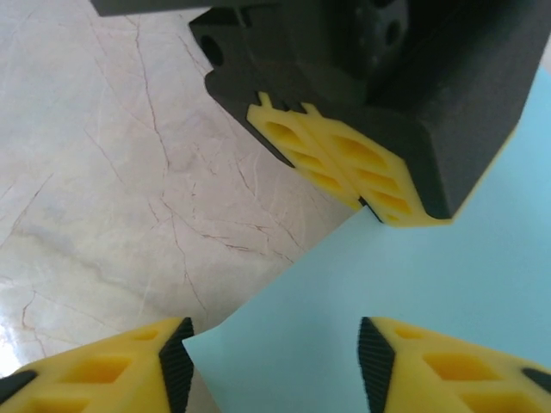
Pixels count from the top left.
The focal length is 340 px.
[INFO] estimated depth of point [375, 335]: 7.9 centimeters.
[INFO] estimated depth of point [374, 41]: 3.8 centimeters.
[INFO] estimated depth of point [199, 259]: 11.3 centimeters.
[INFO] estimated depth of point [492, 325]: 12.2 centimeters.
